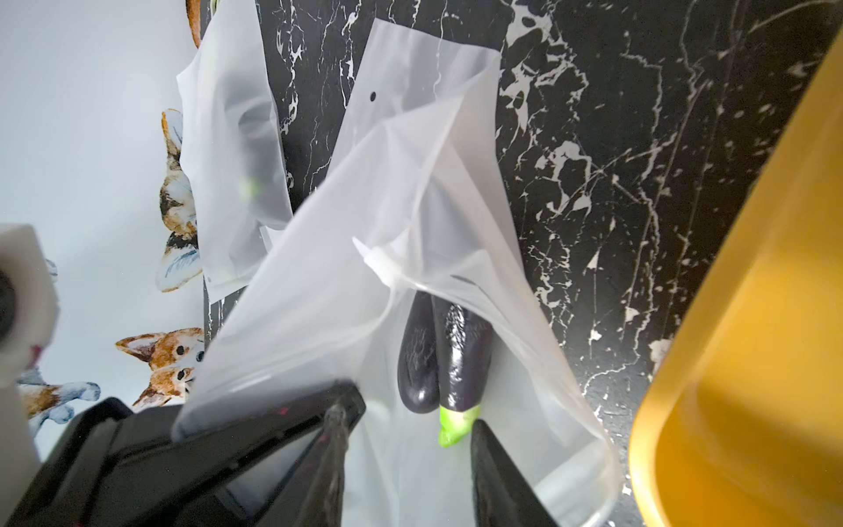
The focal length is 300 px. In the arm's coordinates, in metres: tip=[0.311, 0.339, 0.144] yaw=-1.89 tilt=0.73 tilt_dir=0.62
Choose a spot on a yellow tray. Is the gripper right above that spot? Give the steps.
Yellow tray: pixel (736, 445)
Spot straight below the gripper: (522, 338)
Error right in the picture ≈ 0.101 m
Error up in the picture ≈ -0.031 m
Picture right, in the arm's axes = (cos(yaw), sin(yaw)) = (cos(-1.89), sin(-1.89)) = (-0.314, -0.949)
Picture up, in the arm's axes = (-sin(yaw), cos(yaw)) = (0.949, -0.314)
Move = error right × picture right + error up × picture up = 0.101 × (-0.314, -0.949) + (-0.031) × (0.949, -0.314) = (-0.061, -0.086) m
Target = tip + move = (0.311, 0.339) + (-0.061, -0.086) = (0.250, 0.253) m
Length of the move = √((-0.061)² + (-0.086)²) = 0.105 m
Lined up (within 0.02 m)? 0.105 ≥ 0.02, so no
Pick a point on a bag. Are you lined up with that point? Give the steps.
Bag: pixel (232, 158)
Spot straight below the gripper: (522, 338)
Error right in the picture ≈ -0.292 m
Error up in the picture ≈ 0.146 m
Picture right, in the arm's axes = (cos(yaw), sin(yaw)) = (cos(-1.89), sin(-1.89)) = (-0.314, -0.949)
Picture up, in the arm's axes = (-sin(yaw), cos(yaw)) = (0.949, -0.314)
Move = error right × picture right + error up × picture up = -0.292 × (-0.314, -0.949) + 0.146 × (0.949, -0.314) = (0.230, 0.231) m
Target = tip + move = (0.311, 0.339) + (0.230, 0.231) = (0.541, 0.570) m
Length of the move = √(0.230² + 0.231²) = 0.326 m
Lined up (within 0.02 m)? 0.326 ≥ 0.02, so no
